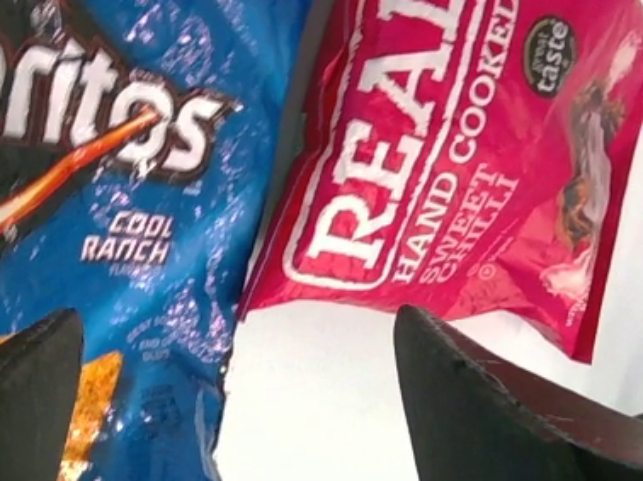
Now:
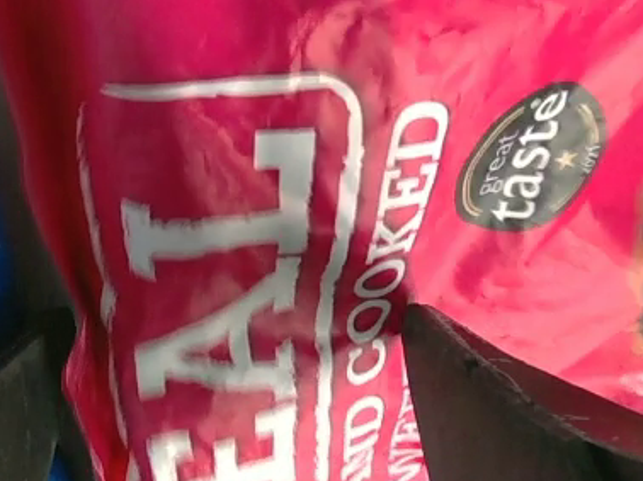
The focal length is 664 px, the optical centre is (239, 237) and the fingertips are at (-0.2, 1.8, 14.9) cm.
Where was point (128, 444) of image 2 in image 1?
[334, 129]
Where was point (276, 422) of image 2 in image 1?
[409, 149]
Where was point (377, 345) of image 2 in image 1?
[471, 144]
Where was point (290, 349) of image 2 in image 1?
[432, 106]
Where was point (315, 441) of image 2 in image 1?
[418, 180]
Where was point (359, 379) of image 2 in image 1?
[454, 158]
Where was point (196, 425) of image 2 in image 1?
[376, 123]
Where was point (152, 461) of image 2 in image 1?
[346, 137]
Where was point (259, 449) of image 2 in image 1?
[395, 162]
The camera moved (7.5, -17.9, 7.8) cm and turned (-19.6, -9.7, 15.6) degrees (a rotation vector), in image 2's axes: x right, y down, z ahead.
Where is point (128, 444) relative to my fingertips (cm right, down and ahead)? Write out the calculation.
In image 1: (334, 129)
Lens distortion: small
Without the rotation = (334, 129) rotated by (19.6, 9.7, -15.6) degrees = (400, -180)
Shift in y = -180 - 444 = -624 px
Pixels from centre = -180 - 237 = -417 px
Depth = (focal length * move down - pixels from centre * move ahead) / shift = (664 * (-17.9) - (-417) * 7.8) / (-624) = (-11885.6 - (-3252.6)) / (-624) = -8633 / (-624) = 13.8 cm
Right of the camera = (x - centre x) * depth / focal length = (128 - 239) * 13.8 / 664 = -2.3 cm
Down from the camera = (y - centre y) * depth / focal length = (444 - 237) * 13.8 / 664 = 4.3 cm
Offset = (right, down, depth) - fingertips = (-2.3, 4.3, 13.8) - (-0.2, 1.8, 14.9) = (-2.1, 2.5, -1.1) cm
Between the fingers? maybe
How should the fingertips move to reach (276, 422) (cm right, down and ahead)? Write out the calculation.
In image 1: (409, 149)
Lens distortion: small
Without the rotation = (409, 149) rotated by (19.6, 9.7, -15.6) degrees = (495, -187)
Shift in y = -187 - 422 = -609 px
Pixels from centre = -187 - 237 = -424 px
Depth = (focal length * move down - pixels from centre * move ahead) / shift = (664 * (-17.9) - (-424) * 7.8) / (-609) = (-11885.6 - (-3307.2)) / (-609) = -8578.4 / (-609) = 14.1 cm
Right of the camera = (x - centre x) * depth / focal length = (276 - 239) * 14.1 / 664 = 0.8 cm
Down from the camera = (y - centre y) * depth / focal length = (422 - 237) * 14.1 / 664 = 3.9 cm
Offset = (right, down, depth) - fingertips = (0.8, 3.9, 14.1) - (-0.2, 1.8, 14.9) = (1.0, 2.1, -0.8) cm
Between the fingers? yes
